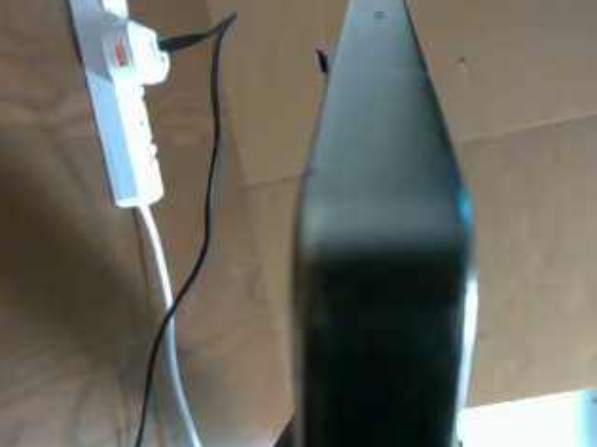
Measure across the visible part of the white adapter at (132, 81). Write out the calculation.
Physical size ≈ 6.8 cm
Edges: (89, 91), (168, 73)
Size in pixels = √((168 - 89)² + (91 - 73)²) = 81 px
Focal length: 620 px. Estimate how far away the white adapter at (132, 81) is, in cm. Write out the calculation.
Distance = focal length × physical size / size in pixels = 620 × 6.8 / 81 = 52.0 cm
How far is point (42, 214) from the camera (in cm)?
42.2
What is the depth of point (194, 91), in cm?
80.3
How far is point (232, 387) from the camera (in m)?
0.742
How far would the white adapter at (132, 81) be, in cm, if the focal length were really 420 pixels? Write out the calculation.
Distance = focal length × physical size / size in pixels = 420 × 6.8 / 81 = 35.3 cm
